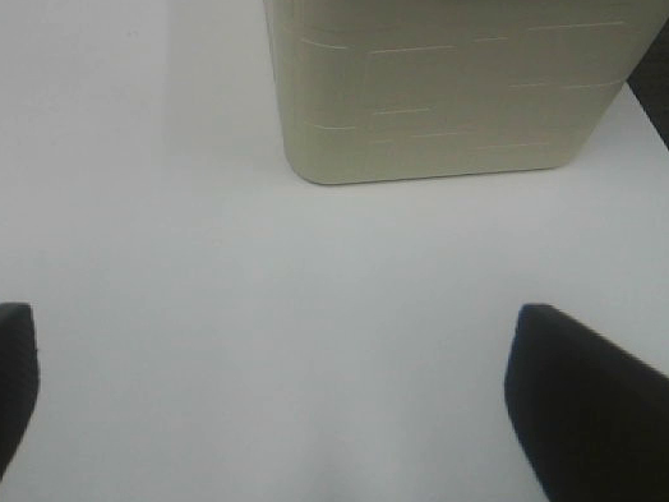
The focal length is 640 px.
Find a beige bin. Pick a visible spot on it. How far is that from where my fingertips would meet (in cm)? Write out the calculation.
Where the fingertips would meet: at (274, 351), depth ≈ 12.0 cm
Beige bin: at (453, 40), depth ≈ 34.5 cm
Ahead = object depth - fingertip depth = 34.5 - 12.0 = 22.5 cm
Right of the fingertips ≈ 9.7 cm
Down from the fingertips ≈ -10.9 cm
Straight-line distance = √(ahead² + right² + down²) = √(22.5² + 9.7² + (-10.9)²) = 26.8 cm
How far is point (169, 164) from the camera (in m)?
0.464
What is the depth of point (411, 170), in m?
0.444
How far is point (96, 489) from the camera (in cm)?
32.6
